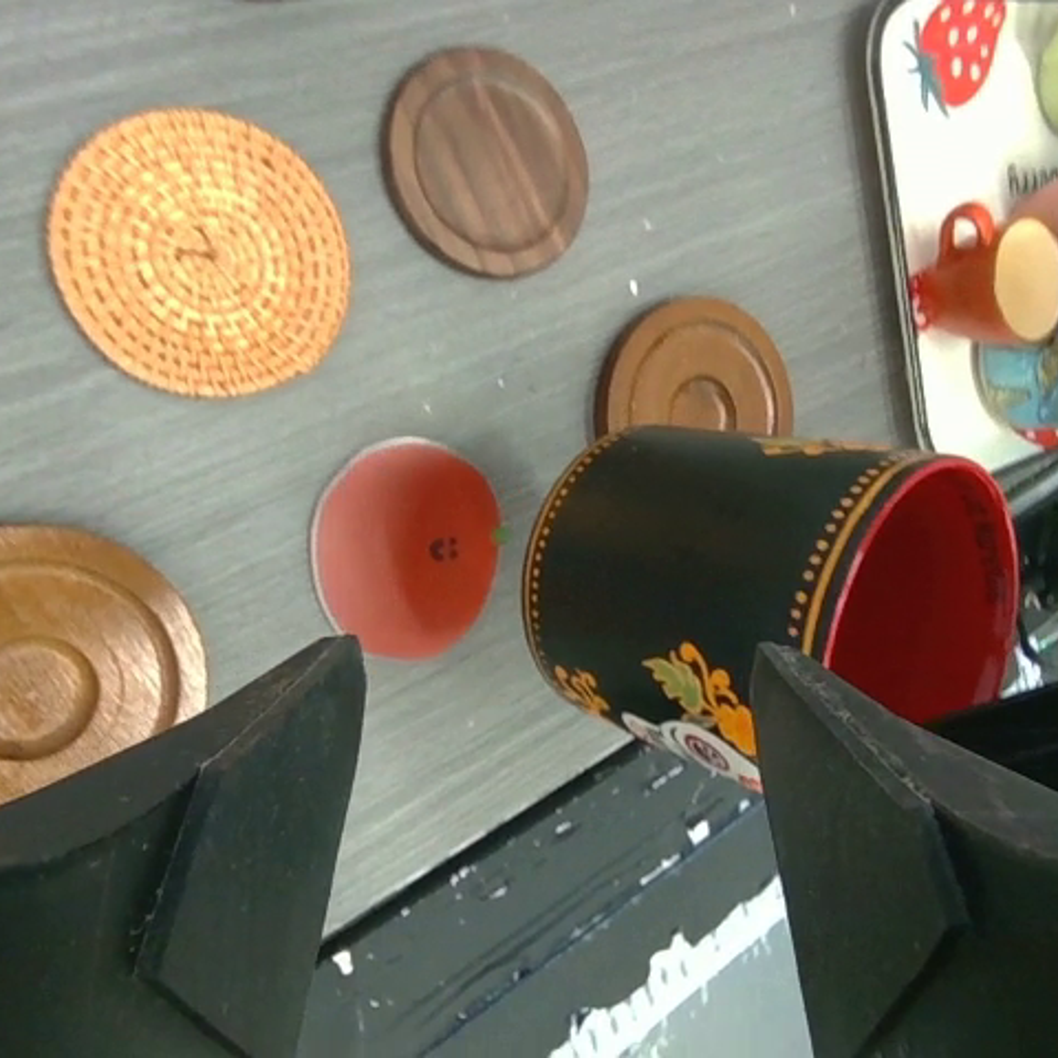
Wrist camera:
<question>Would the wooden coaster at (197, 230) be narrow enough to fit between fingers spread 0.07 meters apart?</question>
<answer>nope</answer>
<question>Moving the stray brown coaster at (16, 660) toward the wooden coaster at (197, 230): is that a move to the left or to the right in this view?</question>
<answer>right</answer>
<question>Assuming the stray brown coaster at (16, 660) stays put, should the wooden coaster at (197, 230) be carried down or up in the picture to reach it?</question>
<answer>down</answer>
